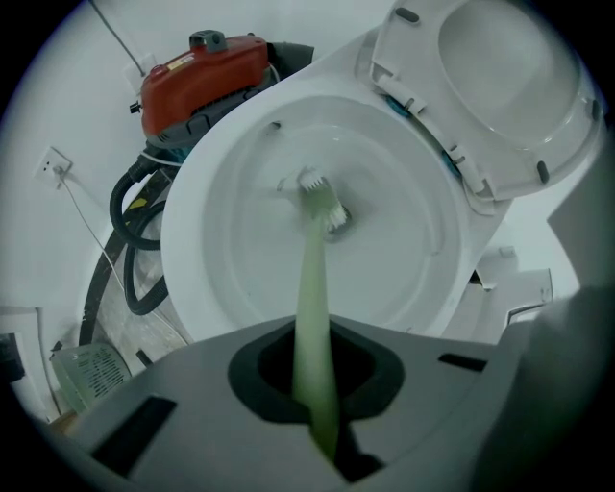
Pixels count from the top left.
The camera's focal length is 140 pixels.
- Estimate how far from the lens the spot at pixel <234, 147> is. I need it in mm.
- About 107mm from the camera.
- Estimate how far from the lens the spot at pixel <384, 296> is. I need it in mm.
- About 208mm from the camera.
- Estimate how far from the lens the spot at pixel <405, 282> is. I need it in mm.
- About 210mm from the camera.
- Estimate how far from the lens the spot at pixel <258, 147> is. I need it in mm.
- About 173mm from the camera.
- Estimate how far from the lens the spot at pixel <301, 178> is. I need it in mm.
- About 220mm from the camera.
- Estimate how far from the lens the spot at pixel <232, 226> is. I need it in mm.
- About 161mm from the camera.
